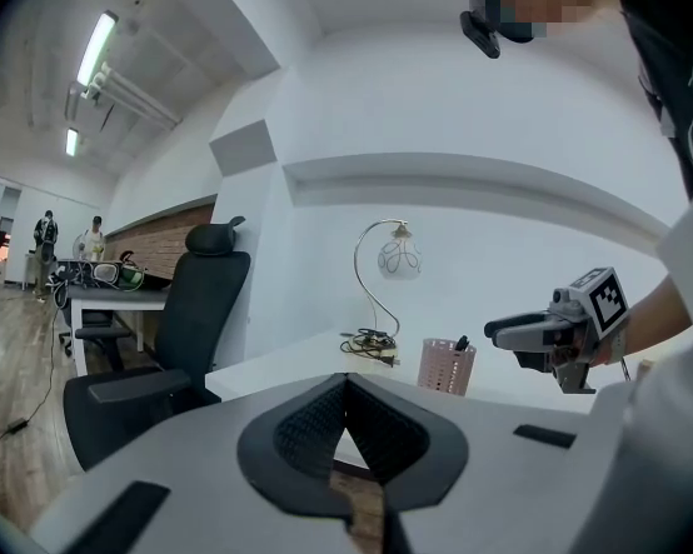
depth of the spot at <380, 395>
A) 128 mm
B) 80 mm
B

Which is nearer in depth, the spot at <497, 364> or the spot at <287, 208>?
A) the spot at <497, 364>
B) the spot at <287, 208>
A

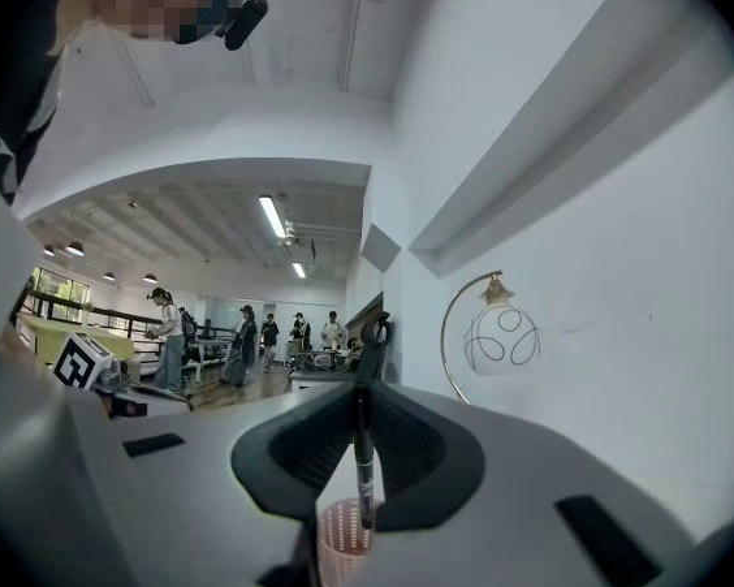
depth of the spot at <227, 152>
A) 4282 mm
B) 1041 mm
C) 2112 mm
B

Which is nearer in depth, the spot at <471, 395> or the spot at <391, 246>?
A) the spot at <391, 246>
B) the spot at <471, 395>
B

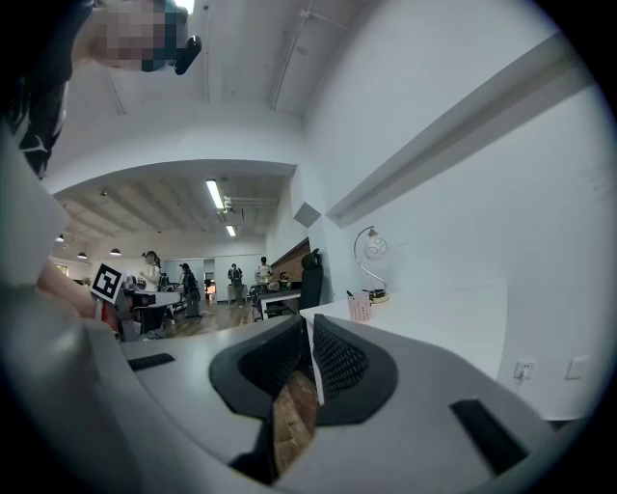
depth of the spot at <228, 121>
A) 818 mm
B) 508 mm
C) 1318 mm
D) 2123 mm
C

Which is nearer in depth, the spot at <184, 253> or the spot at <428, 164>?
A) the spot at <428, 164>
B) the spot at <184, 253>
A

